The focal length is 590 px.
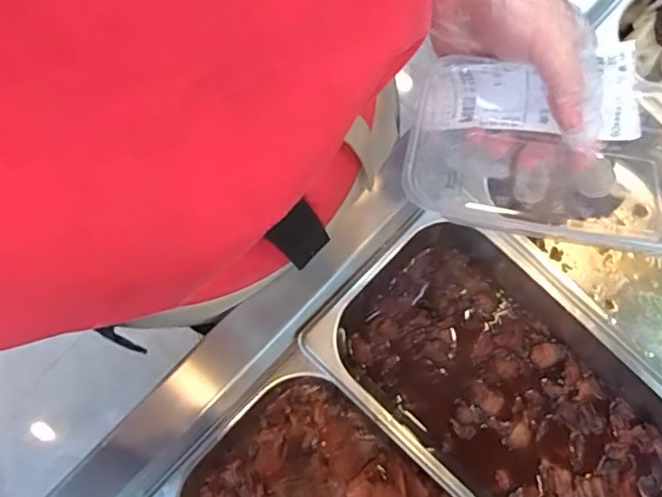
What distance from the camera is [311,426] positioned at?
0.468 meters

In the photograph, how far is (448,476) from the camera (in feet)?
1.390

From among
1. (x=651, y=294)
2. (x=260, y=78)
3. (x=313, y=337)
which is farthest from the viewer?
(x=651, y=294)

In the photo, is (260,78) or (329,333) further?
(329,333)

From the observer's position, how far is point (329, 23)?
0.711 feet

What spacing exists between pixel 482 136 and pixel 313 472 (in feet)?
0.939

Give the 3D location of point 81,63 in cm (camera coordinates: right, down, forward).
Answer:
(-7.4, -5.5, 18.8)

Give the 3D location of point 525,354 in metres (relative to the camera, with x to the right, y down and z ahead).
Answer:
(0.166, 0.090, 0.485)

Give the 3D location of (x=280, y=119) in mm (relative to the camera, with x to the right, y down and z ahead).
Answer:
(-17, -47, 222)

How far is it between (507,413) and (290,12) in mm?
383

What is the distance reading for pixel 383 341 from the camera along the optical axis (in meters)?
0.489

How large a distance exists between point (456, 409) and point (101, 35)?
0.389m

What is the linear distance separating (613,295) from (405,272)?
0.645 feet

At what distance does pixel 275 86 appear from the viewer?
216 millimetres

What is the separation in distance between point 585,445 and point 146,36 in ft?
1.473

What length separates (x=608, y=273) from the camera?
521 mm

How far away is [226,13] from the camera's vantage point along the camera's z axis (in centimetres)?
20.1

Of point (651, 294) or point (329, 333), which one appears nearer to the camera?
point (329, 333)

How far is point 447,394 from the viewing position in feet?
1.570

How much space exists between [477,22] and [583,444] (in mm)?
346

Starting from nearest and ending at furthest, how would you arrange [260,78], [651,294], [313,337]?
[260,78]
[313,337]
[651,294]

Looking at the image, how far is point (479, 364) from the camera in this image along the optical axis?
1.582ft

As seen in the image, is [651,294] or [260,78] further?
[651,294]
